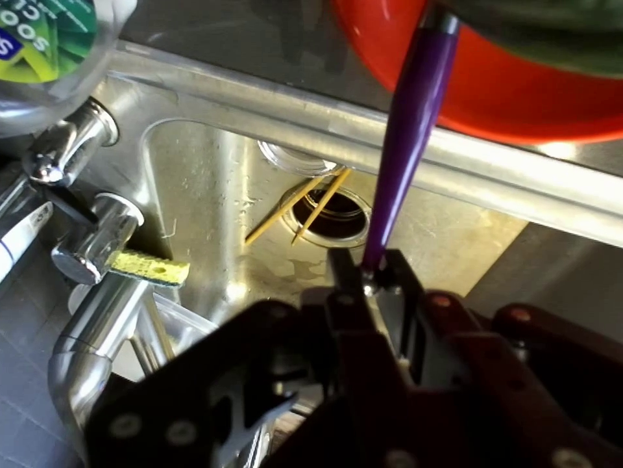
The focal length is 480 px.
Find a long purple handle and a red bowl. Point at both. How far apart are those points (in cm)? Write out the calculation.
Long purple handle: pixel (427, 64), depth ≈ 12.6 cm
Red bowl: pixel (520, 103), depth ≈ 17.5 cm
Gap in the image plane ≈ 4.9 cm
Depth gap = 17.5 - 12.6 = 4.9 cm
Distance = √(gap in the image plane² + depth gap²) = √(4.9² + 4.9²) = 6.9 cm
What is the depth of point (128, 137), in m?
0.338
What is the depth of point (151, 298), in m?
0.493
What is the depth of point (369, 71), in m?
0.233
